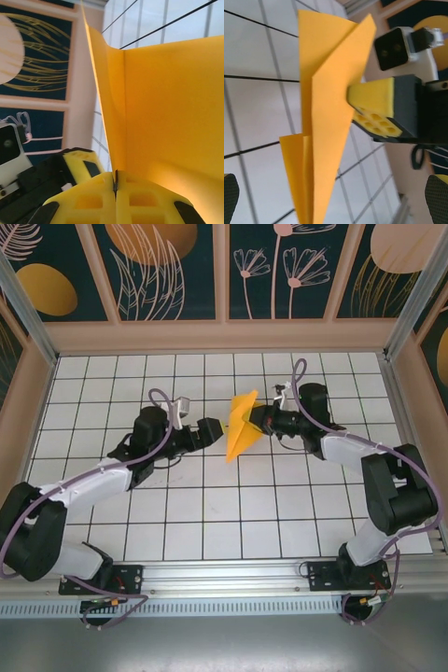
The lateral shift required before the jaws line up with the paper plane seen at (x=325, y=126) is 0.005 m to the left.
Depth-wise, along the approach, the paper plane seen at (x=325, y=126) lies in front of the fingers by 0.059 m.
